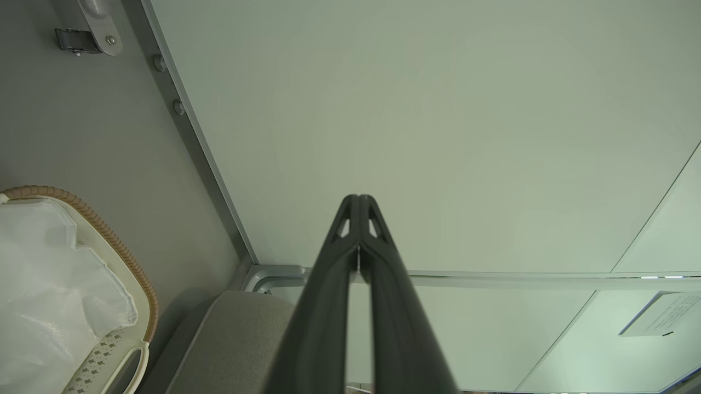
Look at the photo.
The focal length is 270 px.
How far from the camera would you say the spot at pixel x=449, y=220 is? 71.0 centimetres.
How far from the camera would you say the spot at pixel x=493, y=282 is? 81.5 centimetres.
How far from the camera would you say the spot at pixel x=258, y=337 is? 55.9 centimetres.
How far from the camera would you say the spot at pixel x=612, y=117 is? 50.5 centimetres.
How far from the camera would you say the spot at pixel x=191, y=324 is? 60.6 centimetres.
